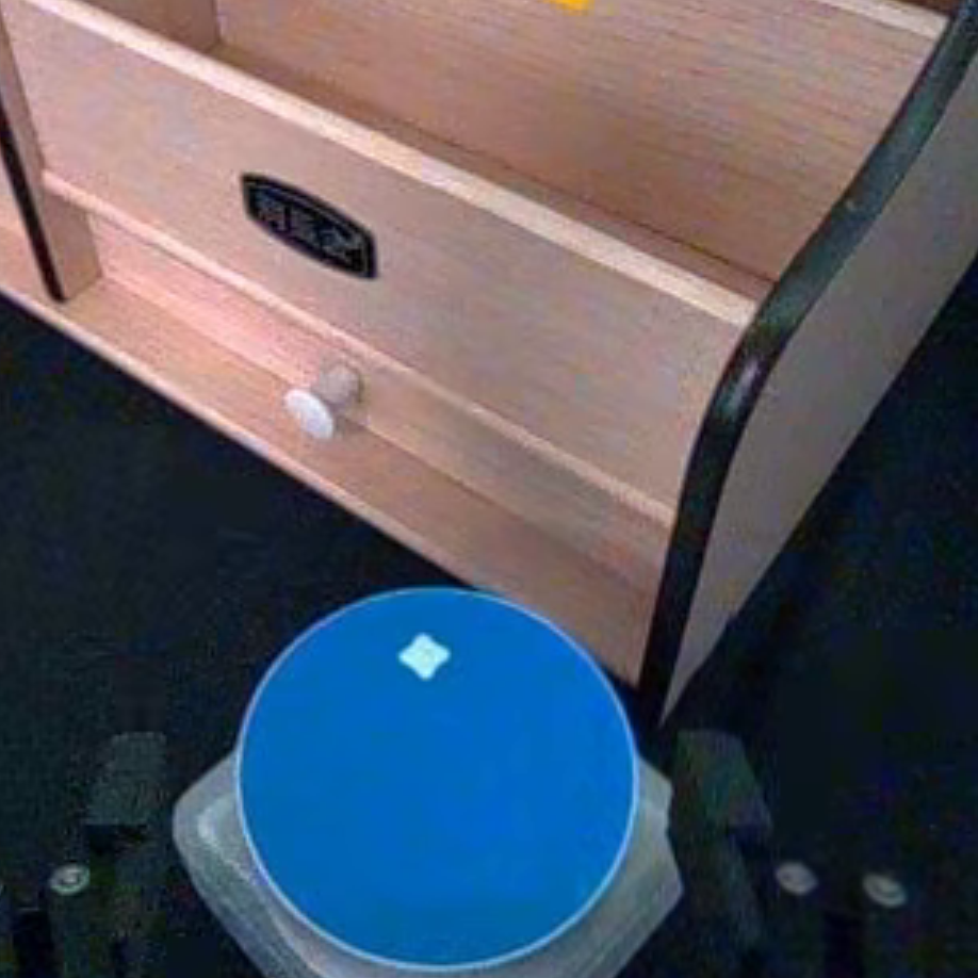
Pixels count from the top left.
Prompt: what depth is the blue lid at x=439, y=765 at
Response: It's 6.4 inches away.

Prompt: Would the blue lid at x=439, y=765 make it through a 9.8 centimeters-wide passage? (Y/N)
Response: Y

